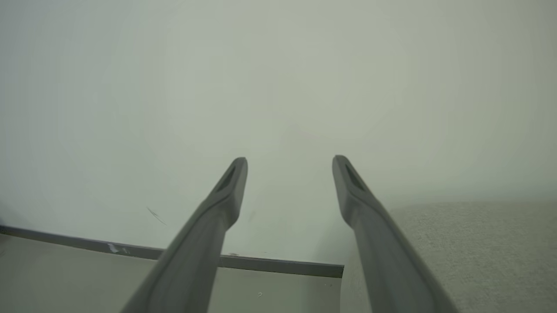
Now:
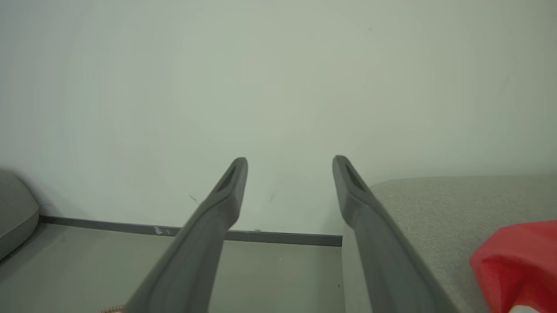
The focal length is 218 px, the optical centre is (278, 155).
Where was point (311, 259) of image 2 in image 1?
[300, 293]
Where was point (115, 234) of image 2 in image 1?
[64, 249]
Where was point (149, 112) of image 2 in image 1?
[93, 99]
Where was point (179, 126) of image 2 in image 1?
[132, 119]
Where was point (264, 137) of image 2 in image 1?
[244, 139]
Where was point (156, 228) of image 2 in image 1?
[111, 245]
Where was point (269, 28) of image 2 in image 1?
out of view
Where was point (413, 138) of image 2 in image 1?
[442, 149]
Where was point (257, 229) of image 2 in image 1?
[234, 253]
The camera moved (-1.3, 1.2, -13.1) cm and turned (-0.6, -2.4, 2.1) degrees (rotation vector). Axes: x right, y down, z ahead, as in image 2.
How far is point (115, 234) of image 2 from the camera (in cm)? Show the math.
In image 1: (64, 249)
Lens distortion: too large to triangulate
Depth by eye: about 81.8 cm
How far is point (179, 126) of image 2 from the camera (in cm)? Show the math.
In image 1: (132, 119)
Lens distortion: small
Corrected for the turn = (132, 119) rotated by (0.6, 2.4, -2.1) degrees = (143, 123)
Disparity in x = 143 - 179 = -36 px
Pixels from centre = 143 - 278 = -135 px
Depth = (focal length * move right - pixels from centre * move ahead) / disparity = (218 * (-1.3) - (-135) * (-13.1)) / (-36) = (-283.4 - 1768.5) / (-36) = -2051.9 / (-36) = 57.0 cm
